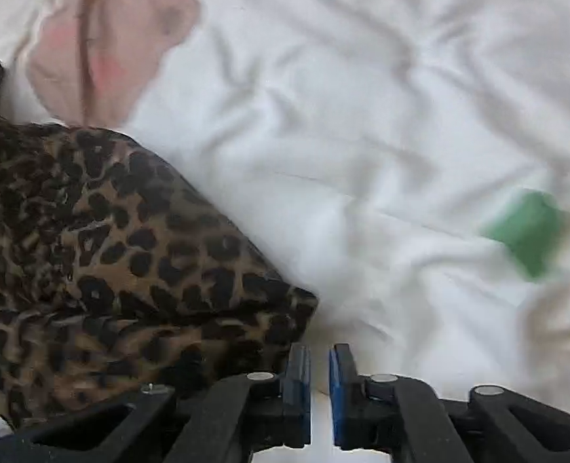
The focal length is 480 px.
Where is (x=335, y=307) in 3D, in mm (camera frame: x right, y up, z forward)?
(26, -40, 250)

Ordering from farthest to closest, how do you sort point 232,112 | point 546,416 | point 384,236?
1. point 232,112
2. point 384,236
3. point 546,416

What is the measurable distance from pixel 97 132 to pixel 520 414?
0.961 feet

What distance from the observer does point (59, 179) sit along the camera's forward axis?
278 millimetres

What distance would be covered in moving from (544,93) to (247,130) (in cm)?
18.4

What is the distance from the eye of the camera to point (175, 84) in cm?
32.6

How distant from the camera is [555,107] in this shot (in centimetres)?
24.3

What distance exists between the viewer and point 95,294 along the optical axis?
239 millimetres

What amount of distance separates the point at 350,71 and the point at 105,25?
0.223 m

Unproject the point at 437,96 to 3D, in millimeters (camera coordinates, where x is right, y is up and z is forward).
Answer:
(90, 81, 272)

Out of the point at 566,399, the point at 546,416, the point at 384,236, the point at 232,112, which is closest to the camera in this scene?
the point at 546,416

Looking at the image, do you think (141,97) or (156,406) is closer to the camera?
(156,406)

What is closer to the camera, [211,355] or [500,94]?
[211,355]

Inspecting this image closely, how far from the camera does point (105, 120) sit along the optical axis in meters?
0.333

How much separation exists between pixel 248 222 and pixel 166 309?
76mm

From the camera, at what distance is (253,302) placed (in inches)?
9.05

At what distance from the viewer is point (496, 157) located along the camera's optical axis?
0.248 m

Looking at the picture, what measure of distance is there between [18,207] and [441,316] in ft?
0.851

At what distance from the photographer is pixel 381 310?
0.243 m

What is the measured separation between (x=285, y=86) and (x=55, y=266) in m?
0.180

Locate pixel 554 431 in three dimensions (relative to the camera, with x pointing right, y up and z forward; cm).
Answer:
(4.5, -3.4, 6.8)

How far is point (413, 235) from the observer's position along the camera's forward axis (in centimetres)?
25.0

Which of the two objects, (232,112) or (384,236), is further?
(232,112)
